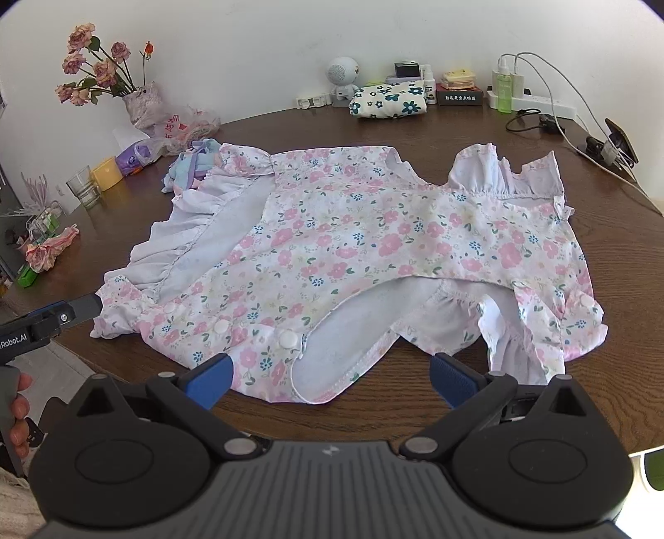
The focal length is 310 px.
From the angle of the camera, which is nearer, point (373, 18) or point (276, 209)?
point (276, 209)

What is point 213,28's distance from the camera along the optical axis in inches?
24.07

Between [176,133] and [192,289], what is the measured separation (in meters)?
0.764

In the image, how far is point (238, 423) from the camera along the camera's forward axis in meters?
0.190

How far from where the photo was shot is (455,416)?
0.065 m

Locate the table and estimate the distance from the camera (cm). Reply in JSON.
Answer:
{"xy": [415, 398], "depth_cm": 18.1}

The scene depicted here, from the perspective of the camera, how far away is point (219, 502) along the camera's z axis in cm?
3.8

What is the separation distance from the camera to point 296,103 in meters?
0.761

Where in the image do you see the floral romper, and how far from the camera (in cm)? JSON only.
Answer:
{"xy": [353, 231], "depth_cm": 30.0}

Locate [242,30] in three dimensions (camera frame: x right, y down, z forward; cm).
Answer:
(-24.5, -68.2, 61.3)

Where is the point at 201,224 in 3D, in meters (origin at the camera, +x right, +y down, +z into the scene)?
(-0.170, -0.073, 0.374)

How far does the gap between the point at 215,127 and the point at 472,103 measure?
669mm

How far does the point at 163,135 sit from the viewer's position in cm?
75.2

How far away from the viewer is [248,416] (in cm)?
19.4

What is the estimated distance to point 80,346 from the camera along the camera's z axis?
0.276 m

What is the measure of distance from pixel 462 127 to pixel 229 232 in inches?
16.74

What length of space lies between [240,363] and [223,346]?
0.080 feet

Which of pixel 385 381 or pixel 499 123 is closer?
pixel 385 381

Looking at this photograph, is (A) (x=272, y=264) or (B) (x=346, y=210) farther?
(B) (x=346, y=210)
